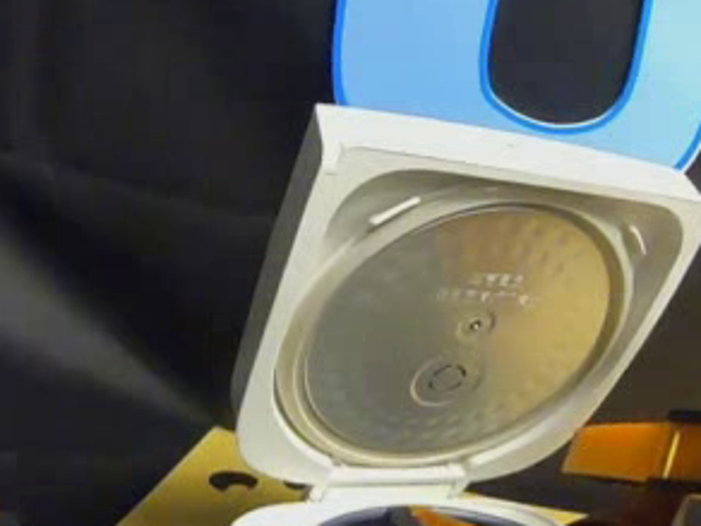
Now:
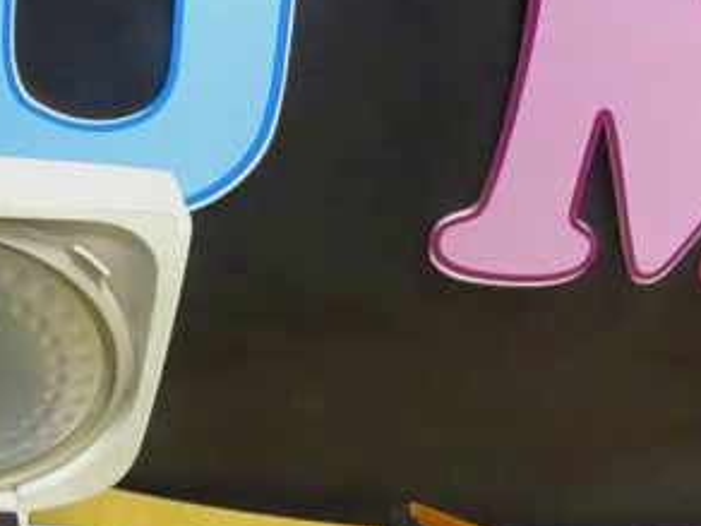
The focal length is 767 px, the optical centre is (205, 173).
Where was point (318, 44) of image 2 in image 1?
out of view
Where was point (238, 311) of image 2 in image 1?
hidden
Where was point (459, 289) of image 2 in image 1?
out of view
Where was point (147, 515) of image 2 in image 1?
hidden
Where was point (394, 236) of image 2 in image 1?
out of view
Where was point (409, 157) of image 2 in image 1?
out of view
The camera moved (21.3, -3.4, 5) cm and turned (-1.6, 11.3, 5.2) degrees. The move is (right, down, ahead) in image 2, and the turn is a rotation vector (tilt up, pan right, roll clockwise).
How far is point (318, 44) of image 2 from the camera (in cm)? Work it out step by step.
In image 1: out of view, so can't triangulate
Depth: about 45.9 cm
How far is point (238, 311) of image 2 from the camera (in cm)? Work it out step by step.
In image 1: hidden, so can't triangulate
Depth: about 53.1 cm
